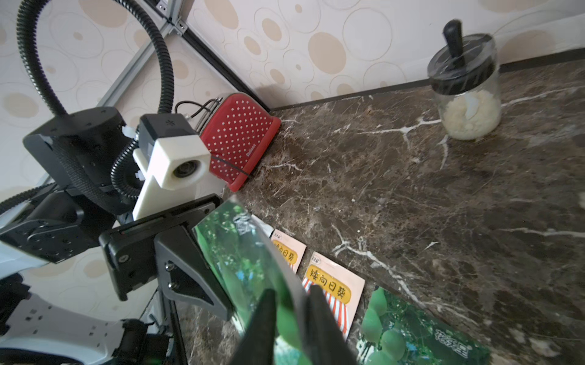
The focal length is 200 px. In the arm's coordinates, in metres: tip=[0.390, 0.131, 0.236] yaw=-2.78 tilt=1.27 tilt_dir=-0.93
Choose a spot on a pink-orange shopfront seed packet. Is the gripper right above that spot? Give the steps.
Pink-orange shopfront seed packet: pixel (342, 284)
Spot straight below the gripper: (425, 338)
Gap right in the image ≈ -0.089 m
Gap up in the image ≈ 0.066 m
Image right, in the arm's axes = (cos(yaw), sin(yaw)) = (cos(-2.78), sin(-2.78)) = (-0.935, -0.354)
Image up, in the arm's axes = (-sin(yaw), cos(yaw)) = (0.354, -0.935)
Move = gap right × image right + gap up × image up = -0.089 × (-0.935, -0.354) + 0.066 × (0.354, -0.935) = (0.107, -0.030) m
Goal = tip + move = (0.390, 0.131) + (0.107, -0.030) = (0.497, 0.101) m
Length of the move = √(0.107² + (-0.030)²) = 0.111 m
Lined up (within 0.02 m)? 0.111 ≥ 0.02, so no
